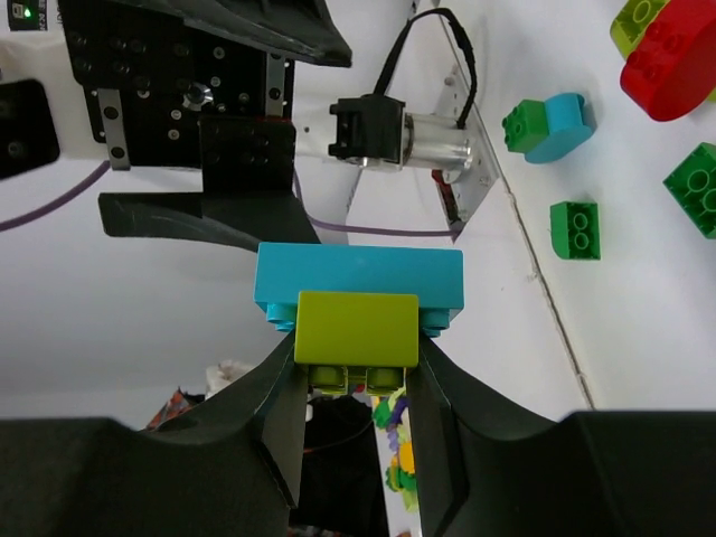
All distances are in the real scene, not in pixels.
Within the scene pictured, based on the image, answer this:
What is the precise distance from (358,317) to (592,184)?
0.321 meters

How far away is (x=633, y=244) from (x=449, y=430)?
0.311 metres

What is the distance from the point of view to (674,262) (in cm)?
29.1

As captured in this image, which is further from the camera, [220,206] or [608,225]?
[608,225]

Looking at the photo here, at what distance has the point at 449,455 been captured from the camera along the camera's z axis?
0.240ft

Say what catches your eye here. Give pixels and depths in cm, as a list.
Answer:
- yellow-green brick (356,328): 11.5 cm
- cyan brick (358,275): 13.3 cm

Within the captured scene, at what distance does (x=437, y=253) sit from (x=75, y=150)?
19.6cm

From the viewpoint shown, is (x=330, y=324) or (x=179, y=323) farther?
(x=179, y=323)

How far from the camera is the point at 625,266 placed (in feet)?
1.075

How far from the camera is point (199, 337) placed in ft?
5.055

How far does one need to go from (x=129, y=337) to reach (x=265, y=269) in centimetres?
153.5

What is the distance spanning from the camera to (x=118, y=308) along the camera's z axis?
1311 mm

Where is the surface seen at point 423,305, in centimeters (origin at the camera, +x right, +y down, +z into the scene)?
(1.7, 0.9, 13.1)

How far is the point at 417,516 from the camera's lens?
0.680 metres

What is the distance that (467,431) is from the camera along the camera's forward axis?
0.065 meters

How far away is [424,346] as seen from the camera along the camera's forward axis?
4.85 inches

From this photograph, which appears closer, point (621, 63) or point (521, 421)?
point (521, 421)

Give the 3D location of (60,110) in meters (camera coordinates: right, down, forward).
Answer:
(-0.147, -0.079, 0.210)
